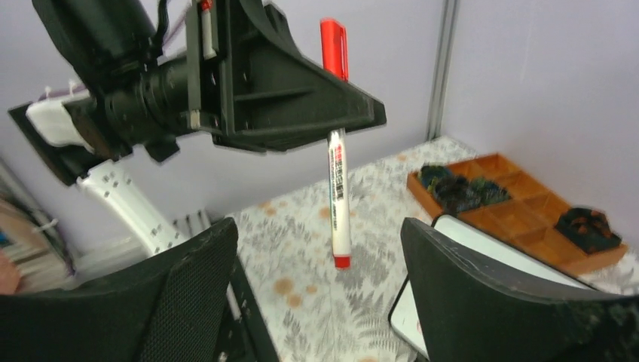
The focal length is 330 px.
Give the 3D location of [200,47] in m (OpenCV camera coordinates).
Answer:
(-0.071, -0.080, 0.189)

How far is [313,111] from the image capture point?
0.593 feet

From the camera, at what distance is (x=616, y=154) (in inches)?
24.32

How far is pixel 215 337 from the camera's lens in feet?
0.378

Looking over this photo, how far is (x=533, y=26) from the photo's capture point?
67.3 centimetres

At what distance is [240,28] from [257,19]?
0.58 inches

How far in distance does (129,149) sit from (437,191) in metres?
0.607

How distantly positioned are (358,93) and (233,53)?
79 mm

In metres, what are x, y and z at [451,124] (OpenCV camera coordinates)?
(0.387, -0.182, 0.975)

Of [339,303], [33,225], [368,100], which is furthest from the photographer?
[33,225]

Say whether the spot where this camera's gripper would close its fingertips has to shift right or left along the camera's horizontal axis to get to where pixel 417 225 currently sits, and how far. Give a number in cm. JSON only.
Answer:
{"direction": "right", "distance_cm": 3.9}

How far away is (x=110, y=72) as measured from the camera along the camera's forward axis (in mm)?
238

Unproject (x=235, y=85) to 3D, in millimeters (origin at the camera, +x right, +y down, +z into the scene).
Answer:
(-51, -58, 189)

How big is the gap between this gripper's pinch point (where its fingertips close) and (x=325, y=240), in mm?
568

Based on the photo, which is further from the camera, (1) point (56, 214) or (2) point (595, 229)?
(1) point (56, 214)

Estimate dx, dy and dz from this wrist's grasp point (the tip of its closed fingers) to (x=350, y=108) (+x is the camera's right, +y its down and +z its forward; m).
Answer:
(0.015, -0.059, 0.023)

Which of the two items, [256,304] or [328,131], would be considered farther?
[256,304]

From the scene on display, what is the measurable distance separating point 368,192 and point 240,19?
66.3 cm

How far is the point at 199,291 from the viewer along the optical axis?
10.0cm

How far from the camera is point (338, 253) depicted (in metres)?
0.179

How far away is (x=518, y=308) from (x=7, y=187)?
0.822m

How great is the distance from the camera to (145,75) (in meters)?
0.232

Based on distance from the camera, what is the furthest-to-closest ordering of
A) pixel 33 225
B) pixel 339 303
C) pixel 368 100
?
pixel 33 225 > pixel 339 303 > pixel 368 100

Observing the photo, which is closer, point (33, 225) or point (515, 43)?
point (33, 225)

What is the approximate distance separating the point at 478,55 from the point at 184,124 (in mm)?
807

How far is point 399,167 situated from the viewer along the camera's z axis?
90.1cm

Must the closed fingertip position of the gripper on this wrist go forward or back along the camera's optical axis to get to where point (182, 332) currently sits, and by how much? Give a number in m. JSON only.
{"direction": "back", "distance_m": 0.061}
